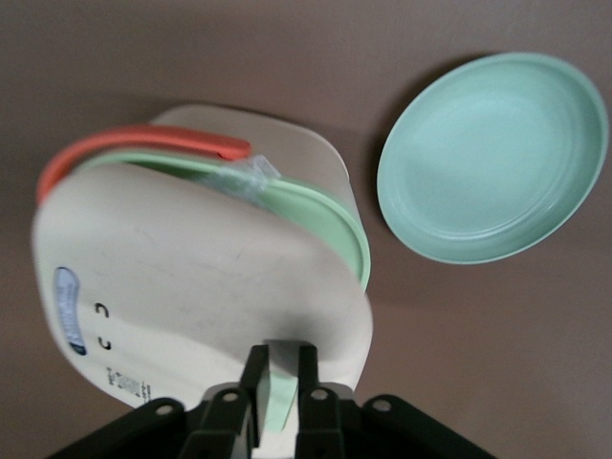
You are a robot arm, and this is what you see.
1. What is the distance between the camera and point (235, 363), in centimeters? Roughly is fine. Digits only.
16
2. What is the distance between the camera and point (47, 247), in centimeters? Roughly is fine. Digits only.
17
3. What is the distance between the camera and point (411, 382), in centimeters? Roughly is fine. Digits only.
52
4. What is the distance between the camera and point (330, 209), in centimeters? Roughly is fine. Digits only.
20
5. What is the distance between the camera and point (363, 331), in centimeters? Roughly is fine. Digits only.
16
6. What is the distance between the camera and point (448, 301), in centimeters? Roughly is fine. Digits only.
44
